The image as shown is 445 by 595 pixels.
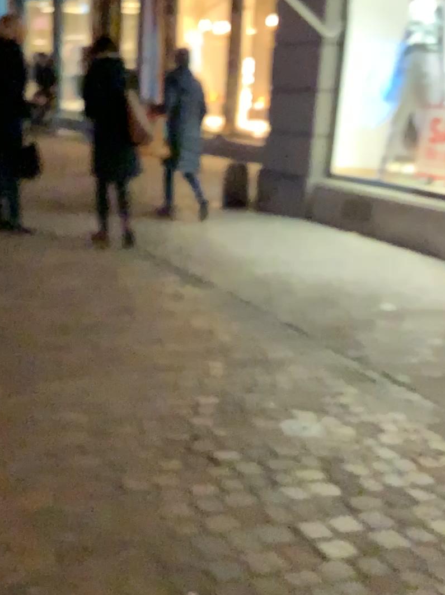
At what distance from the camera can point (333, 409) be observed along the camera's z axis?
373 centimetres

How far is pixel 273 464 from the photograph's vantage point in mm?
3096

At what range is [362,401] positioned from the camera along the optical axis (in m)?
3.87

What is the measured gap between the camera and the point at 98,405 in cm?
351

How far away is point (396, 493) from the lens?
296cm

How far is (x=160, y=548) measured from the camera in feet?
8.04

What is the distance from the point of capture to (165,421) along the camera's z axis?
3.39 meters

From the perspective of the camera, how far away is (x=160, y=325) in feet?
15.5
